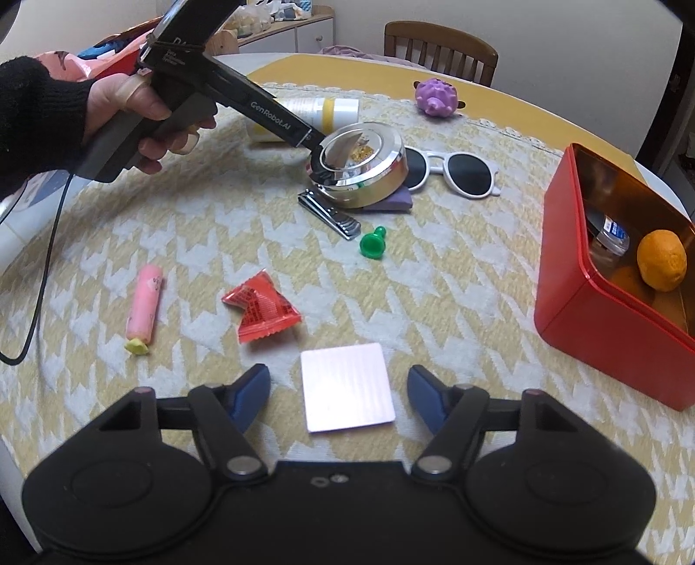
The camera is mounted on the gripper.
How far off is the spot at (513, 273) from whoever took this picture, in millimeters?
Around 205 millimetres.

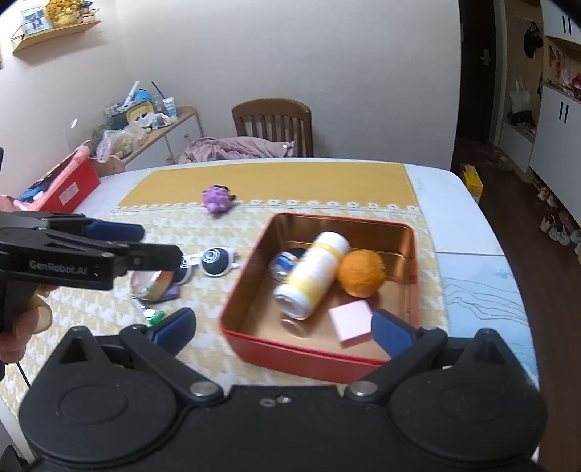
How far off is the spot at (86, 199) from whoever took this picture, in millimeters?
Around 689 millimetres.

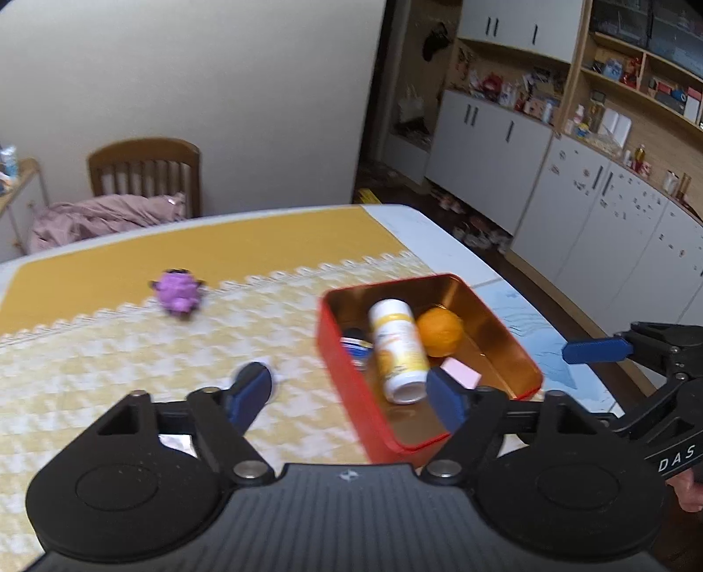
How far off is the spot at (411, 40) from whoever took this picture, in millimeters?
Around 2404 millimetres.

